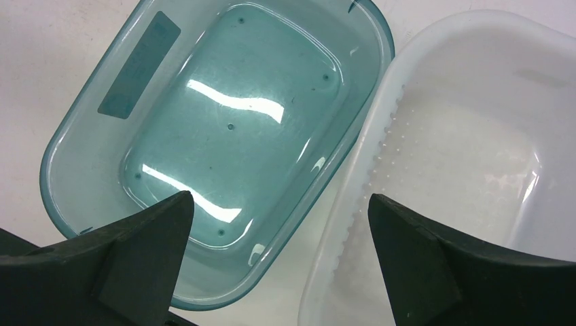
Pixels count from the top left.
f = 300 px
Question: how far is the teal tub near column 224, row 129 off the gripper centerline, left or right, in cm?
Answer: 7.4 cm to the left

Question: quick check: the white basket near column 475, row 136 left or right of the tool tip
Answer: Right

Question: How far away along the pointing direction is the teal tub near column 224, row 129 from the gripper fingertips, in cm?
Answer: Around 19.0 cm

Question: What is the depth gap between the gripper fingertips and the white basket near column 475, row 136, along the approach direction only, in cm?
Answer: Around 18.2 cm

